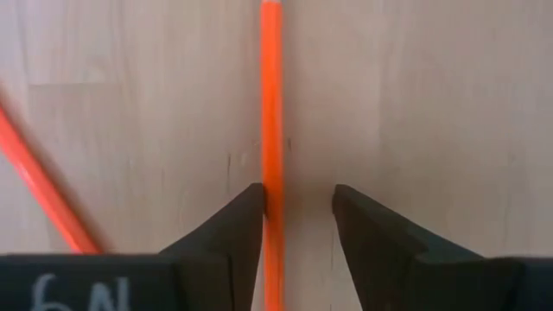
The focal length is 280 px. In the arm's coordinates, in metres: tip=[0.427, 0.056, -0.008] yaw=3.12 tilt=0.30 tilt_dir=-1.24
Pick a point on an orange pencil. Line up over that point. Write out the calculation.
Orange pencil: at (272, 103)
Spot straight below the gripper: (302, 199)
Error right in the image ≈ -0.012 m
Error up in the image ≈ 0.037 m
Image right, in the arm's axes = (cos(yaw), sin(yaw)) = (cos(3.12), sin(3.12)) = (-1.000, 0.022)
Image up, in the arm's axes = (-sin(yaw), cos(yaw)) = (-0.022, -1.000)
Move = error right * image right + error up * image up = -0.012 * (-1.000, 0.022) + 0.037 * (-0.022, -1.000) = (0.011, -0.037) m
Target = tip + move = (0.427, 0.056) + (0.011, -0.037) = (0.438, 0.019) m
Distance to move = sqrt(0.011^2 + (-0.037)^2) = 0.039 m
Lined up before moving (within 0.02 m)? 0.039 >= 0.02, so no
